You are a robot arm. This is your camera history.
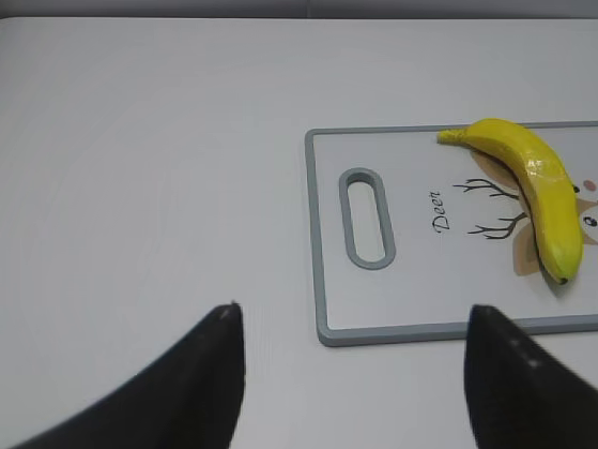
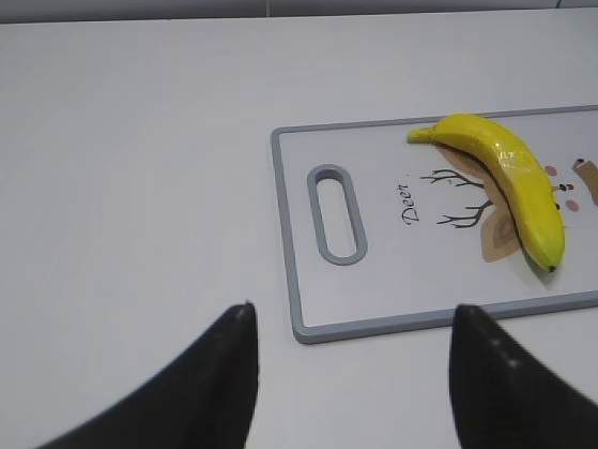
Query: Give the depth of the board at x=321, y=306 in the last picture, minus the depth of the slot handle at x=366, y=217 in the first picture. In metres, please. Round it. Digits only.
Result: -0.06
